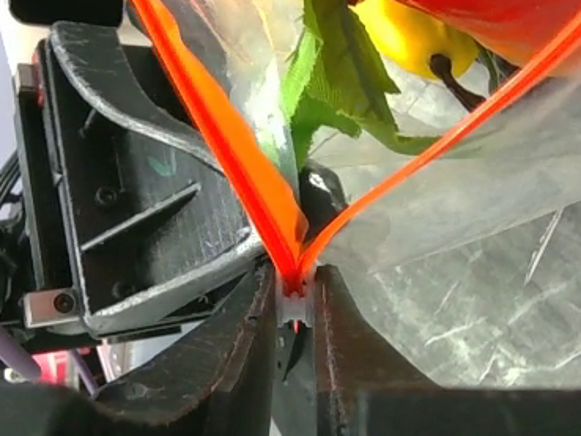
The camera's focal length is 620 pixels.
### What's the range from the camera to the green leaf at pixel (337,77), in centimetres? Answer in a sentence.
From the viewpoint of this photo, the green leaf at pixel (337,77) is 14.0cm away.

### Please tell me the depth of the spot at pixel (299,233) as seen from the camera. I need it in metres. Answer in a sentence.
The depth of the spot at pixel (299,233) is 0.146m.

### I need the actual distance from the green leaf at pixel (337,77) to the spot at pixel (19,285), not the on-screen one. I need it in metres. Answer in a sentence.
A straight line from the green leaf at pixel (337,77) to the spot at pixel (19,285) would be 0.179m long.

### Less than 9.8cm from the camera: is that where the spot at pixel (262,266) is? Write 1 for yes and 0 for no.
0

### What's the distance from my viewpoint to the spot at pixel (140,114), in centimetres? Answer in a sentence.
Looking through the camera, the spot at pixel (140,114) is about 17.4cm away.

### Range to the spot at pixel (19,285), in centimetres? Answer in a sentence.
The depth of the spot at pixel (19,285) is 25.7cm.

